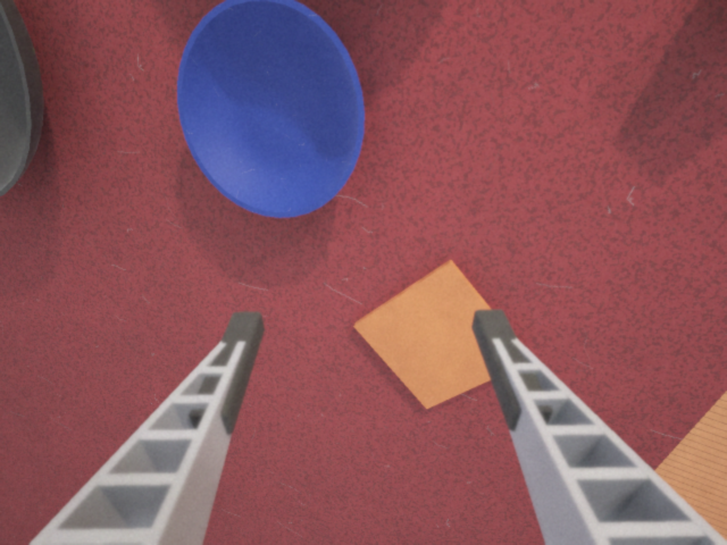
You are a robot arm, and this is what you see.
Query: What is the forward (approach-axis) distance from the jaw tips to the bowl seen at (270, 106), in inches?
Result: Around 5.2 in
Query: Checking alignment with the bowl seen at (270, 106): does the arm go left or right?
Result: Left
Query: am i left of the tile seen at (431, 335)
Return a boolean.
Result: True
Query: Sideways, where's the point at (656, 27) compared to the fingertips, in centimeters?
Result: 11.8 cm right
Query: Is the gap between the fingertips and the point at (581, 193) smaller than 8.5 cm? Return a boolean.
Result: False
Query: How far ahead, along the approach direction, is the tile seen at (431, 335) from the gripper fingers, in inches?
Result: Around 3.3 in
